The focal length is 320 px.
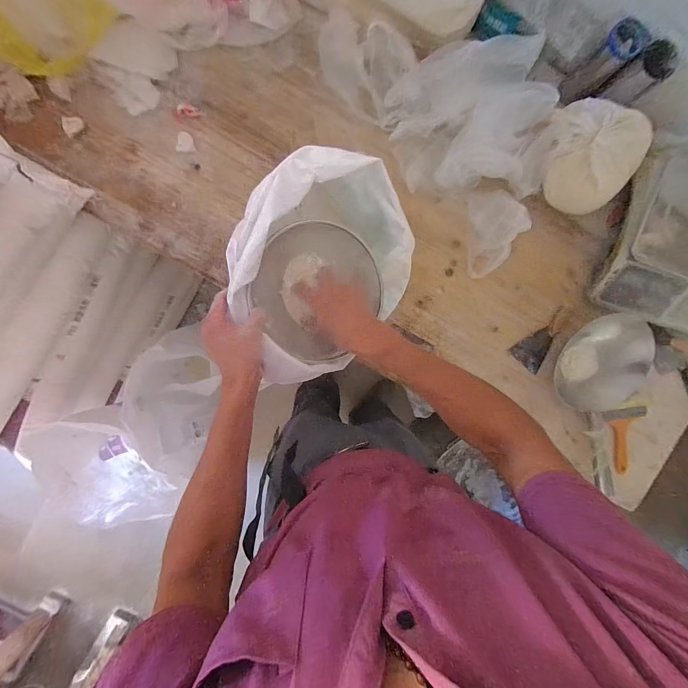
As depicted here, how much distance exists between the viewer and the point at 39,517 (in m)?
1.40

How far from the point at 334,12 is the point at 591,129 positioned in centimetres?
55.7

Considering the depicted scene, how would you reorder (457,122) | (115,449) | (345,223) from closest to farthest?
(345,223) → (457,122) → (115,449)

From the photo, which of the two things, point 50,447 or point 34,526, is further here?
point 34,526

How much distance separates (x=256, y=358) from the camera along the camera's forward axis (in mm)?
438

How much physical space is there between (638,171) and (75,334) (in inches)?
54.68

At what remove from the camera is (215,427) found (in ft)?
1.38

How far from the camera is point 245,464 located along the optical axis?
1.447 ft

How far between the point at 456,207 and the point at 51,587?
84.02 inches

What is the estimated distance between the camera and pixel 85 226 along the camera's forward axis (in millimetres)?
735

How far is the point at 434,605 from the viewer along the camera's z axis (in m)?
0.21

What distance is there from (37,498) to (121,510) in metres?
1.04

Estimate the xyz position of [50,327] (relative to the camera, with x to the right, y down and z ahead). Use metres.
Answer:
(-0.693, -0.039, 0.757)

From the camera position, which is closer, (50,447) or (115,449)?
(50,447)

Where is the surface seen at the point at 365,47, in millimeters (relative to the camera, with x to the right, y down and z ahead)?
(43, -591, 641)

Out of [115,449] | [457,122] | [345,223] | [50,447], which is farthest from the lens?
[115,449]

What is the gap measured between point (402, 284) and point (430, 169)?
0.31m

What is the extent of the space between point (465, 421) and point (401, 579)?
0.869 feet

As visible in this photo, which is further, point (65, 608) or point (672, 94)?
point (65, 608)

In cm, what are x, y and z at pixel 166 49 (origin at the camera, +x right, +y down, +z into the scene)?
(-35.8, -59.4, 64.6)

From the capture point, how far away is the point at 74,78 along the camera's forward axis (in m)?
0.63

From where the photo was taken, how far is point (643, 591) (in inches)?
8.11

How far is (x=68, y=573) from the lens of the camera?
1.40 m
